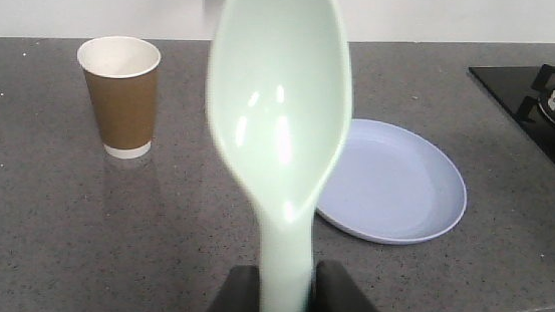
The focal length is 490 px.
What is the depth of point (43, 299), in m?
0.47
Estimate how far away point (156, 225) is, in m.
0.56
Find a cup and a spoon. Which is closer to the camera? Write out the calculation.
Cup: at (119, 65), depth ≈ 60.2 cm
Spoon: at (278, 88), depth ≈ 14.1 cm
Depths: 14.1 < 60.2
Closer: spoon
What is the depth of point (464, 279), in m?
0.56
